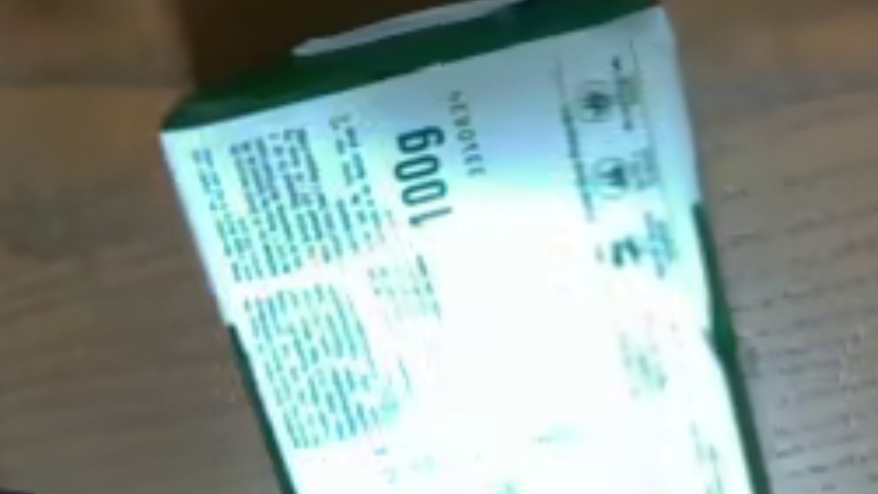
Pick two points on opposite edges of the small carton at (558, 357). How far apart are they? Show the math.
Real span: about 5.3 cm
Edges: (263, 429), (722, 318)
Span in pixels = sqrt((722 - 263)^2 + (429 - 318)^2) = 472 px
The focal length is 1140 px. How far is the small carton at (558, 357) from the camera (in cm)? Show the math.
Depth = focal length * real span / span in pixels = 1140 * 5.3 / 472 = 12.8 cm
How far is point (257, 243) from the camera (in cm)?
12.2
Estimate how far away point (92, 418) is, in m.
0.154
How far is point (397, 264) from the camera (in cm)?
12.3
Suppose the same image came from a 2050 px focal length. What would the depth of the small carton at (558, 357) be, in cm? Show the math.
Depth = focal length * real span / span in pixels = 2050 * 5.3 / 472 = 23.0 cm
